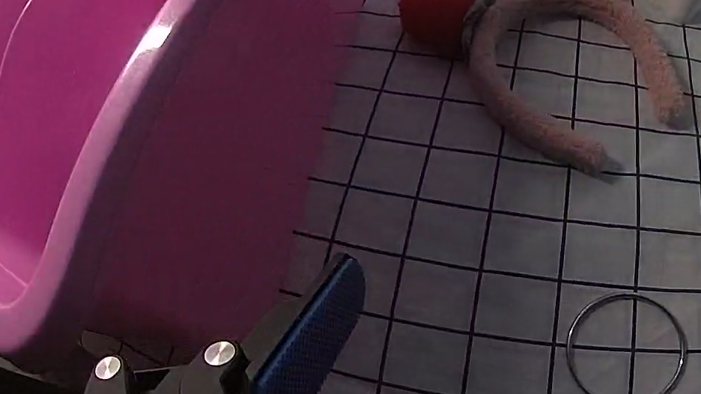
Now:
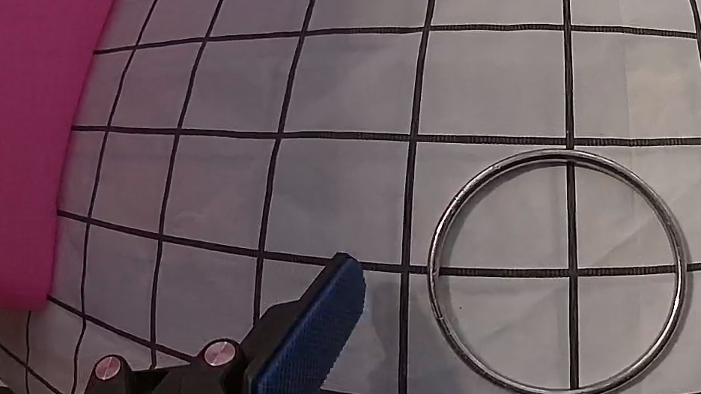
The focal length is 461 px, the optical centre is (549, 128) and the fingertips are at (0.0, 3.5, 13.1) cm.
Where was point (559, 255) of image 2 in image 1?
[627, 342]
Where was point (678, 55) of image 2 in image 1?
[692, 245]
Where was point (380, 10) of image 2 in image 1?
[536, 205]
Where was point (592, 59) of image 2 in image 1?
[649, 246]
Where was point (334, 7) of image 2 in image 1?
[507, 198]
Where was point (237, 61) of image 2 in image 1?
[445, 220]
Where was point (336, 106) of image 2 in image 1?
[514, 259]
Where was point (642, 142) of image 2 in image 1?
[670, 290]
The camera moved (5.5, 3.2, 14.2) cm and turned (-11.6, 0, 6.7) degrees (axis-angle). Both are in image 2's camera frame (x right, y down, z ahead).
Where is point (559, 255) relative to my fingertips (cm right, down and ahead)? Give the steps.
Same point in image 1: (627, 342)
Lens distortion: too large to triangulate
Depth ≈ 12.6 cm
Right of the camera = (x - centre x) · depth / focal length = (559 - 549) · 12.6 / 461 = 0.3 cm
Down from the camera = (y - centre y) · depth / focal length = (255 - 128) · 12.6 / 461 = 3.5 cm
Offset = (right, down, depth) - fingertips = (0.3, 3.5, 12.6) - (0.0, 3.5, 13.1) = (0.3, 0.0, -0.5) cm
Between the fingers? yes
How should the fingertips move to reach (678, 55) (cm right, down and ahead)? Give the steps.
Same point in image 1: (692, 245)
Lens distortion: too large to triangulate
Depth ≈ 15.3 cm
Right of the camera ≈ 4.5 cm
Down from the camera ≈ -2.5 cm
Offset = (right, down, depth) - fingertips = (4.5, -2.5, 15.3) - (0.0, 3.5, 13.1) = (4.5, -6.0, 2.2) cm
Between the fingers? no
